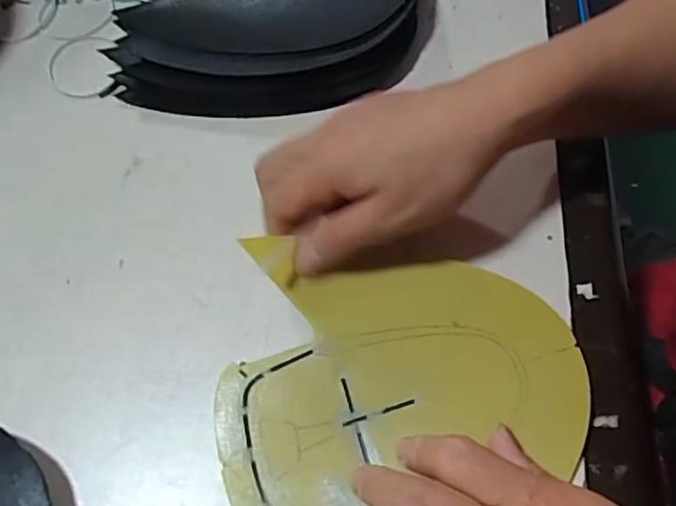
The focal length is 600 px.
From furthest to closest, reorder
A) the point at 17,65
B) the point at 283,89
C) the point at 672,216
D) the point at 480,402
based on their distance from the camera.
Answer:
the point at 672,216
the point at 17,65
the point at 283,89
the point at 480,402

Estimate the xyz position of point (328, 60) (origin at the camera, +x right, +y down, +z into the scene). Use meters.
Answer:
(-0.004, -0.118, 0.374)

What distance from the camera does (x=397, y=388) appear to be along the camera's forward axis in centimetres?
29.9

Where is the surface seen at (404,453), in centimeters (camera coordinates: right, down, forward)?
(3.2, 9.4, 28.0)

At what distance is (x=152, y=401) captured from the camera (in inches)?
12.31

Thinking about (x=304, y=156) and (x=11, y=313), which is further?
(x=11, y=313)

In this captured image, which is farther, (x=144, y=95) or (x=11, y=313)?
(x=144, y=95)

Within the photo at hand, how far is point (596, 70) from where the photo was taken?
288mm

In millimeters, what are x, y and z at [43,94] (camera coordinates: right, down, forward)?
(-189, -103, 412)

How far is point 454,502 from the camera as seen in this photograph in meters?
0.23

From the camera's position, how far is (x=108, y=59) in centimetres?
40.6

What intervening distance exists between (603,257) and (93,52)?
0.35 m

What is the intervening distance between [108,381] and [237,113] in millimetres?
176

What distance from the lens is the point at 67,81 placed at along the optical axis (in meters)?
0.41

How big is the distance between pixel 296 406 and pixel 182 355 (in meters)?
0.07

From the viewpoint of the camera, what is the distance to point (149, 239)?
35.8 cm

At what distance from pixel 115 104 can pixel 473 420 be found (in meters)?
0.29

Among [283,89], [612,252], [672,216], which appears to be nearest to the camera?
[612,252]

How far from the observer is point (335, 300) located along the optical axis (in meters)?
0.31

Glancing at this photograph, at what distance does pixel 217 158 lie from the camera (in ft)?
1.25

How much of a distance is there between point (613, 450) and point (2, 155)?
390mm

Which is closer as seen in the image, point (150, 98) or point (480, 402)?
point (480, 402)
